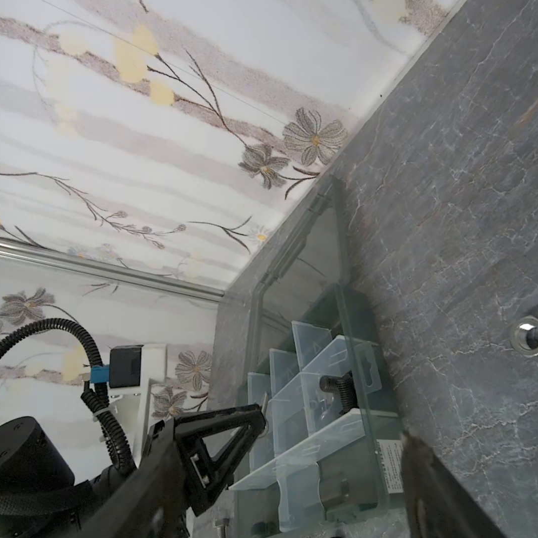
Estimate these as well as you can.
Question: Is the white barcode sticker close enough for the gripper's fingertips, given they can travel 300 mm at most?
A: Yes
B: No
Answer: A: Yes

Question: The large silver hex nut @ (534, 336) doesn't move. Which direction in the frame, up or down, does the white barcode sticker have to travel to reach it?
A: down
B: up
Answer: B: up

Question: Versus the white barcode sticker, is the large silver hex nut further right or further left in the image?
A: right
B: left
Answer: A: right

